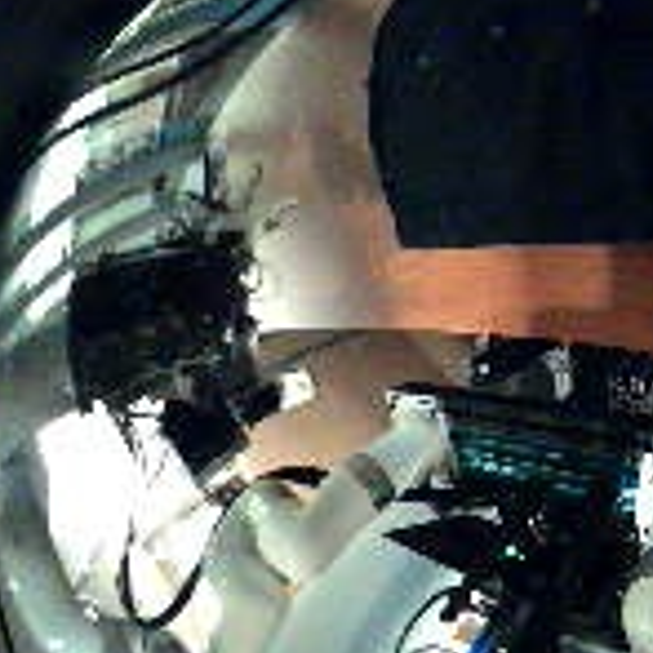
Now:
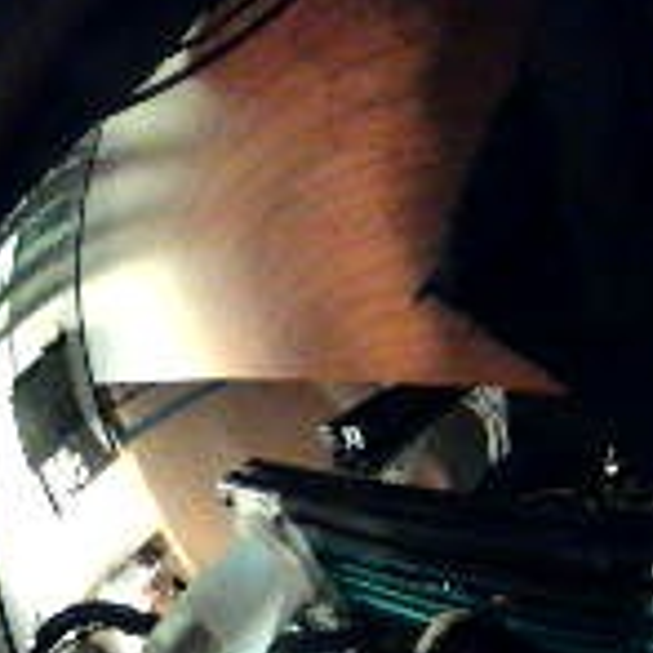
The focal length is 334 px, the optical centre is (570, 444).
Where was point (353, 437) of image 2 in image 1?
[483, 369]
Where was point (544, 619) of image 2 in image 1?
[574, 467]
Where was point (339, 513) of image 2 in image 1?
[474, 404]
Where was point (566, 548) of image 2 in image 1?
[586, 419]
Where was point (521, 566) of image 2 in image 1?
[565, 430]
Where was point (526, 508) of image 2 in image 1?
[571, 404]
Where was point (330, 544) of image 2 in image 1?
[463, 424]
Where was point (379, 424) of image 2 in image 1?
[497, 362]
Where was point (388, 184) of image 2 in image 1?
[528, 279]
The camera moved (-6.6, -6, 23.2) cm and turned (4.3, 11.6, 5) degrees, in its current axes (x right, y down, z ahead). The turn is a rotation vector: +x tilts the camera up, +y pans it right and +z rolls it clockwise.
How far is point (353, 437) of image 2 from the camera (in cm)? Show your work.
Same point in image 1: (483, 369)
Lens distortion: too large to triangulate
Estimated depth ≈ 24.3 cm
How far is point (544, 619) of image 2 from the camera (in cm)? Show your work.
Same point in image 1: (574, 467)
Lens distortion: too large to triangulate
Estimated depth ≈ 23.5 cm
